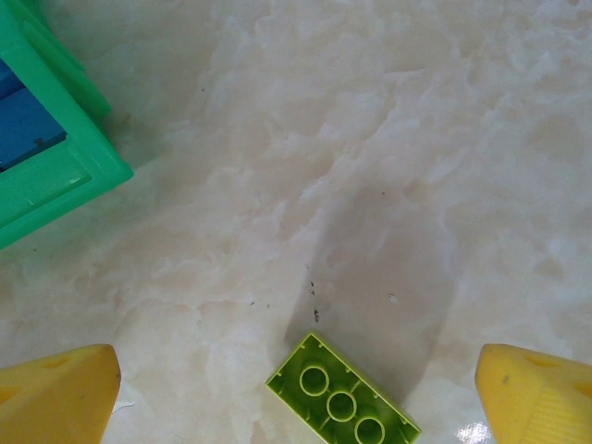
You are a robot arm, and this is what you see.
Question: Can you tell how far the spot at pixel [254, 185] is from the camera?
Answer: 19.9 centimeters

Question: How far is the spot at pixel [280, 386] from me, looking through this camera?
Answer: 16.3 centimeters

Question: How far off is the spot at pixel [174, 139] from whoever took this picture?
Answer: 20.6 centimeters

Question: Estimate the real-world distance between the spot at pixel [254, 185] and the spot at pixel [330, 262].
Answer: 5.8 centimeters

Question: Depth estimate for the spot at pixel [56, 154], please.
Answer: 15.9 centimeters

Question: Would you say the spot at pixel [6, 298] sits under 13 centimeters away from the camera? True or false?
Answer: False

